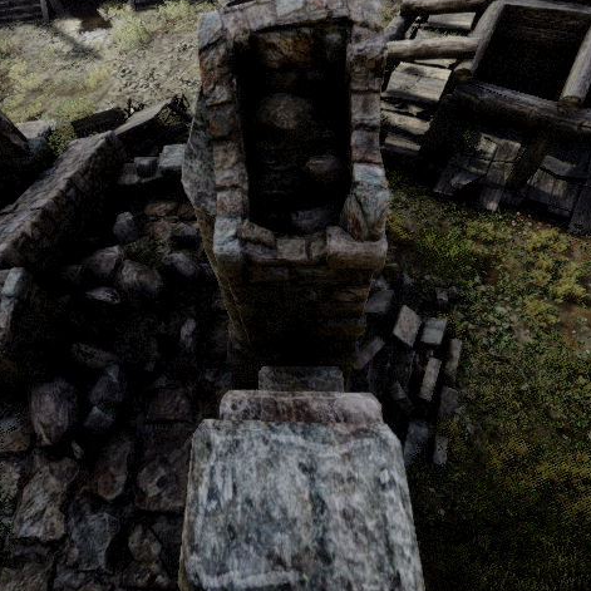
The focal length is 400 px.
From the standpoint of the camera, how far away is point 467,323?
28.5ft

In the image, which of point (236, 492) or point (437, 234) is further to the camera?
point (437, 234)

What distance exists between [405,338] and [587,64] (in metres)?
6.90

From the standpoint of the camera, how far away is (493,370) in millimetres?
8043

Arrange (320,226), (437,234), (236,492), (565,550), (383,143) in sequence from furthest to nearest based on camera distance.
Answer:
(383,143) > (437,234) > (565,550) > (320,226) > (236,492)

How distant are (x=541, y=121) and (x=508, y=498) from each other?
7.67 meters

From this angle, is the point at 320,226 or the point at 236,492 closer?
the point at 236,492

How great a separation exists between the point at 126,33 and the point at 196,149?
17.7m

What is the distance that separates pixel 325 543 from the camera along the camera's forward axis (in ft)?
5.07

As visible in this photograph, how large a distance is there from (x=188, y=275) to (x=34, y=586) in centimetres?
541

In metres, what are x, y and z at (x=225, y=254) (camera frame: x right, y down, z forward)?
(-0.58, -0.34, 3.18)

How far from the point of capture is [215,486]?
1.65m

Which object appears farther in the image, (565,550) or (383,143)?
(383,143)

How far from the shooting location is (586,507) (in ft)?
21.3

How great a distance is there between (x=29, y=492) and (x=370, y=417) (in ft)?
22.0

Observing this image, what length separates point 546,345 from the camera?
8.19 meters

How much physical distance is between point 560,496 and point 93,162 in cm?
1071

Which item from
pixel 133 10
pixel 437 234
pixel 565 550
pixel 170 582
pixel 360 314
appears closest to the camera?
pixel 360 314

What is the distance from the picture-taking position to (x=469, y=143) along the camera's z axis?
1135 cm

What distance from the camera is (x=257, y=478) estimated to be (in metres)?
1.66

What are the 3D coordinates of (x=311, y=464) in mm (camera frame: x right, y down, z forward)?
(58, 687, 1682)

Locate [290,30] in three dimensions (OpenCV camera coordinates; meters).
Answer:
(-0.04, -1.83, 2.71)

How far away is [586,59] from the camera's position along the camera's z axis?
885 centimetres
